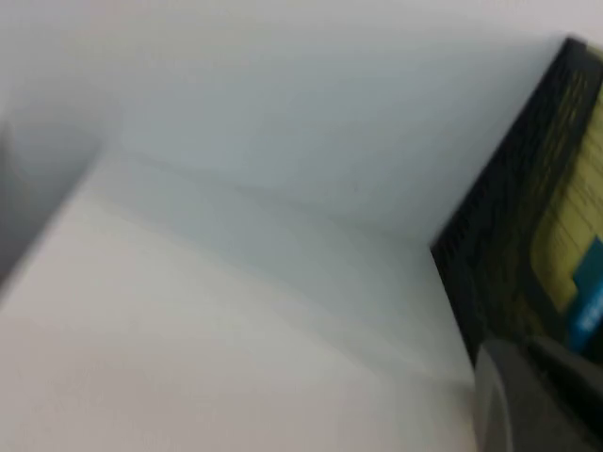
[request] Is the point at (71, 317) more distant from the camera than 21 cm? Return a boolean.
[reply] True
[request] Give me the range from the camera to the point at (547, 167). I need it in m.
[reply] Approximately 0.522 m.
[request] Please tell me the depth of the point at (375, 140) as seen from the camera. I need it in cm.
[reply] Approximately 60.0 cm.
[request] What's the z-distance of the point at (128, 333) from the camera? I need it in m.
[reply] Approximately 0.401 m.
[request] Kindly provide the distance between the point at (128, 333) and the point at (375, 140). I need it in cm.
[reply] Approximately 32.9 cm.
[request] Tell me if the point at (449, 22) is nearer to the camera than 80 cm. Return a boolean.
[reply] True
